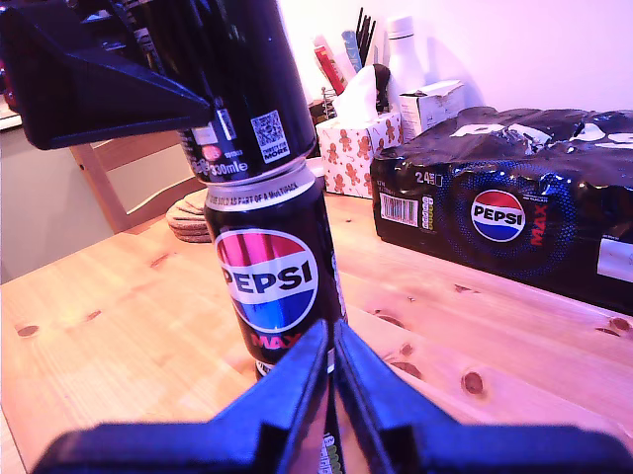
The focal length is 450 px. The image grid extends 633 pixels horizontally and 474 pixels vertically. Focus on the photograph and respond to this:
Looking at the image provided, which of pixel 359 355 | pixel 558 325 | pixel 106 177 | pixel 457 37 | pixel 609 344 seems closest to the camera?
pixel 359 355

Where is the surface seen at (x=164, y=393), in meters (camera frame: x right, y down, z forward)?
(-0.152, 0.148, 0.432)

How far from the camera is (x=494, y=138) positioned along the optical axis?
538 millimetres

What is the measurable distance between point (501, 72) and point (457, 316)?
43.2 centimetres

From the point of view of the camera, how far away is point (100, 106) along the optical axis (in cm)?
20.0

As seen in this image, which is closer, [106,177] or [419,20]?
[419,20]

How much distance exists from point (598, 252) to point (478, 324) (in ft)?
0.407

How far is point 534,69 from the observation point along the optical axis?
65.1cm

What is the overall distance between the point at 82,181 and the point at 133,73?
1875 mm

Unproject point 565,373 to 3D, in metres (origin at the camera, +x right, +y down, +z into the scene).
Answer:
(0.195, 0.108, 0.363)

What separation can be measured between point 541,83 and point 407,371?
0.491 m

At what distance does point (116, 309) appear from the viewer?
0.594 metres

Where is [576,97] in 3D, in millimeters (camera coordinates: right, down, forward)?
(351, -198, 625)

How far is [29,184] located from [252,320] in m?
1.830

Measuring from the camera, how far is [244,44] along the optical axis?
0.187 metres

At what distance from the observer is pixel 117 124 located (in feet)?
0.664

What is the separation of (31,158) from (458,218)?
5.713 feet

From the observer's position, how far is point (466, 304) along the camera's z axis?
46.4 cm

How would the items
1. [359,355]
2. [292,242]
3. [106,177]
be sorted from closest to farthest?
[359,355] < [292,242] < [106,177]

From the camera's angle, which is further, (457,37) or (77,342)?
(457,37)

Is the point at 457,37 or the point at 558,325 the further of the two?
the point at 457,37

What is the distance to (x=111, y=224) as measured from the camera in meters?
0.868

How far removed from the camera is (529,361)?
15.03 inches
